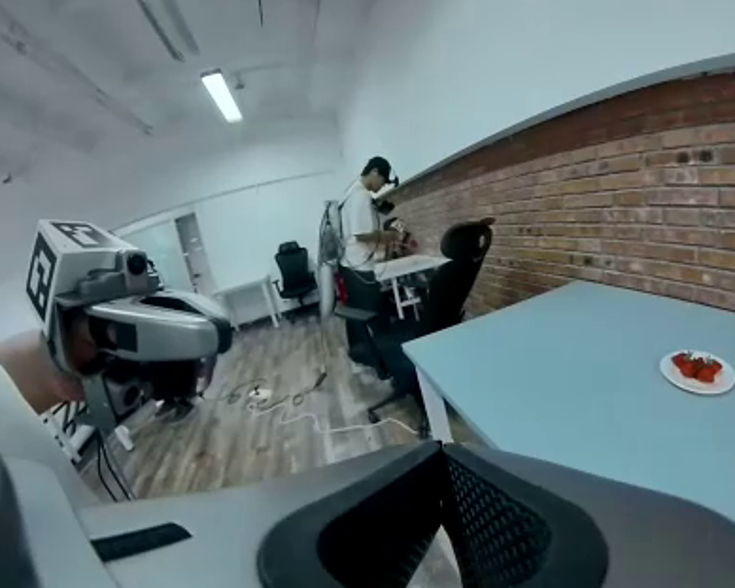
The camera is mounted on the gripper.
The depth of the point at x=529, y=311 is 80.4 cm.
From the viewpoint of this photo, the plate @ x=698, y=371 is 28.3 cm away.
Measured from the camera, the point at x=584, y=61 is 54.4 cm away.
From where the picture was taken, the point at x=222, y=142 is about 379.7 cm away.
